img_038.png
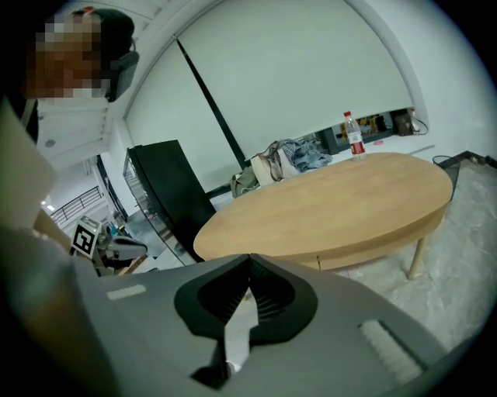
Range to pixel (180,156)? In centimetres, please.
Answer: ~77.7 cm
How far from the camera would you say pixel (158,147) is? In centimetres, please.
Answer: ~63.0 cm
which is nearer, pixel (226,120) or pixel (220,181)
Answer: pixel (226,120)
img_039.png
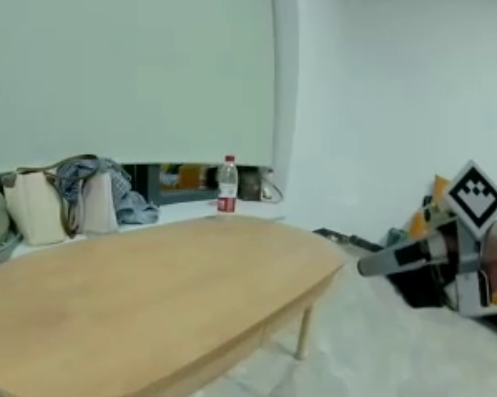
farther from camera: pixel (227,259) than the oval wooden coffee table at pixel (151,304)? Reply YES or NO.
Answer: YES
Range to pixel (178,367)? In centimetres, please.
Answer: ~23.2 cm
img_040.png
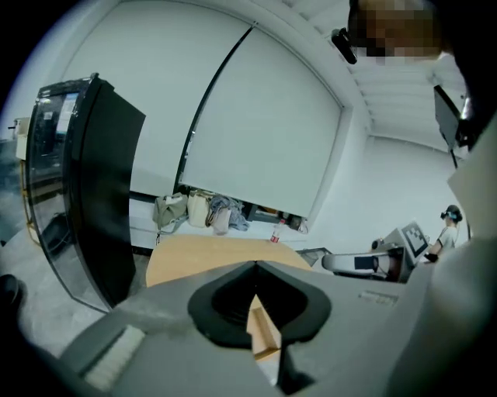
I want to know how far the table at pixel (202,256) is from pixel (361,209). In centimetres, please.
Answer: ~266.0 cm
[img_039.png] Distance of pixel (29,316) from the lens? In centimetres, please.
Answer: ~23.1 cm
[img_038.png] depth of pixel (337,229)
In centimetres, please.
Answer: ~20.9 cm
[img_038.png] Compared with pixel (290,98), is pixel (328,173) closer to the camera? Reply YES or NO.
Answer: YES
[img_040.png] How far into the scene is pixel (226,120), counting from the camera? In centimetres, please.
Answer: ~90.4 cm
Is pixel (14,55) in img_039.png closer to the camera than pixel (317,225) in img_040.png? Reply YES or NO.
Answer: YES
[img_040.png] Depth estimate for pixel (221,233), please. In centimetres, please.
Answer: ~92.6 cm
